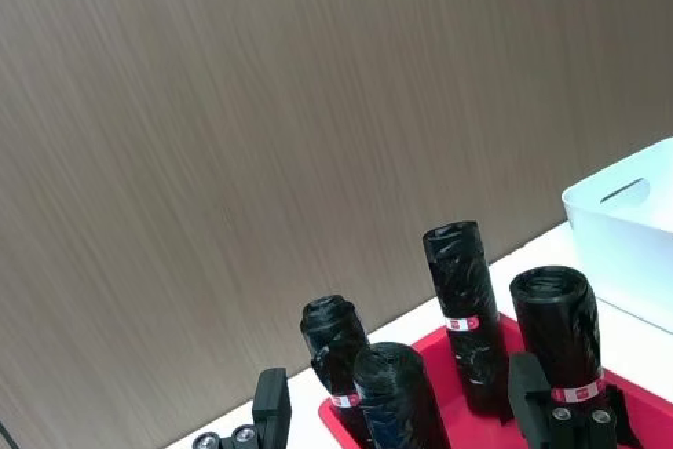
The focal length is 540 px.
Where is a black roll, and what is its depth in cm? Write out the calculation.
Position in the image: (394, 387)
Edge pixels: (371, 432), (439, 409)
Apparent span = √((439 − 371)² + (432 − 409)²) = 72 px
Real span ≈ 4.1 cm
Depth = focal length × real span / apparent span = 540 × 4.1 / 72 = 30.8 cm
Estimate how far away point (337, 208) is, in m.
0.593
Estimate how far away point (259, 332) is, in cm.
57.7
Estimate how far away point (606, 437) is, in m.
0.147
